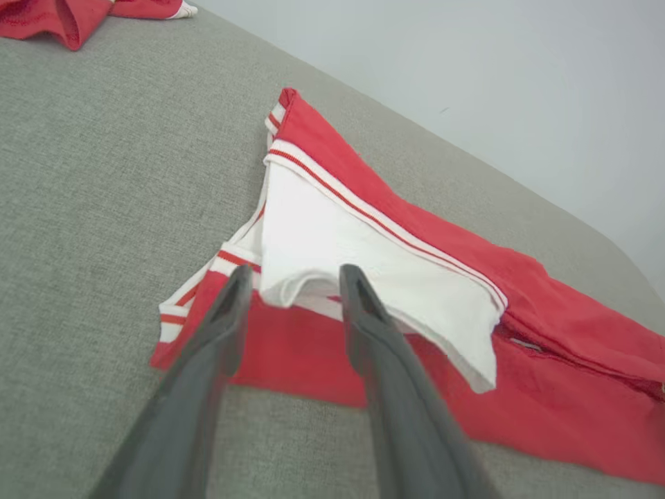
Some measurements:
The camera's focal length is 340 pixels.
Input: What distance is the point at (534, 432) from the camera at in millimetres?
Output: 199
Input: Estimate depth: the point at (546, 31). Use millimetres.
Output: 534
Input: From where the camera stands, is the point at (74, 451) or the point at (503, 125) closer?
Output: point at (74, 451)
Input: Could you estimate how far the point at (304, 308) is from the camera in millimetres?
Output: 158
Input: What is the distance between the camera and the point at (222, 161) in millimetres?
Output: 194
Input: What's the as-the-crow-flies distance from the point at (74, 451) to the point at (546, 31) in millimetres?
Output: 720
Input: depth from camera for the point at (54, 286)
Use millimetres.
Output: 120
